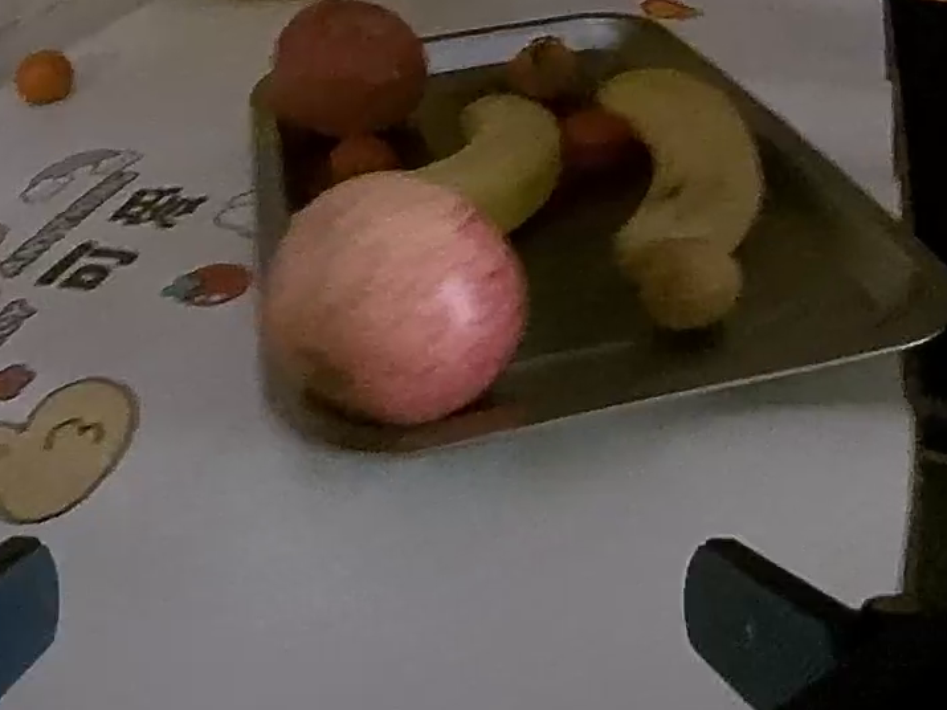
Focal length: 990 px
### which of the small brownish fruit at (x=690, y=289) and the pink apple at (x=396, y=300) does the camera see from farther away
small brownish fruit

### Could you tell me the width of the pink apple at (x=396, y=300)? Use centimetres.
6.4

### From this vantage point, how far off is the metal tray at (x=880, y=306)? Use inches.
10.8

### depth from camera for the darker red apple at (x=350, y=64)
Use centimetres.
40.0

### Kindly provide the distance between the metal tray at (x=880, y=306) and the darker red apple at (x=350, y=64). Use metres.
0.231

